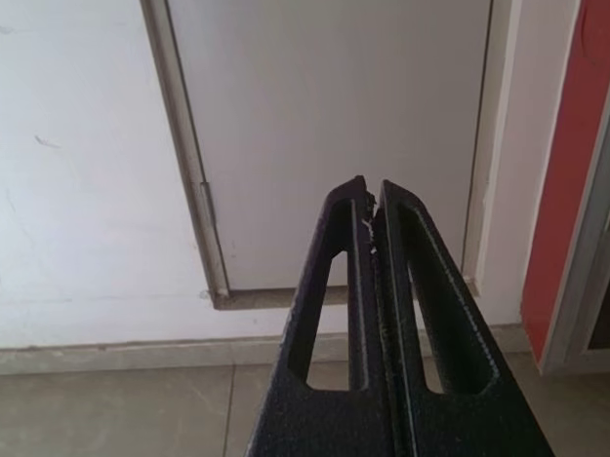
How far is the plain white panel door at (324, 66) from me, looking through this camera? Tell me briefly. The plain white panel door at (324, 66) sits 41.2 in from the camera.
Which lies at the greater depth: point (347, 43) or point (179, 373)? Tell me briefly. Between point (179, 373) and point (347, 43), the one that lies farther from the camera is point (179, 373).
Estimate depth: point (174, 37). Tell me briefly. The range from the camera to point (174, 37) is 40.0 in.
